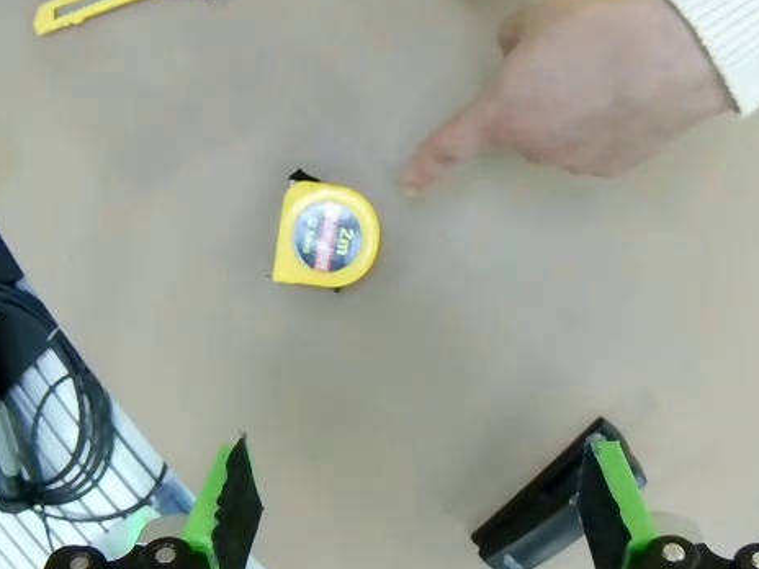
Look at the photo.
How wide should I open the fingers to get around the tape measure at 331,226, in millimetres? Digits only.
55
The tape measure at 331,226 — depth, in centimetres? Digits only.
32.8
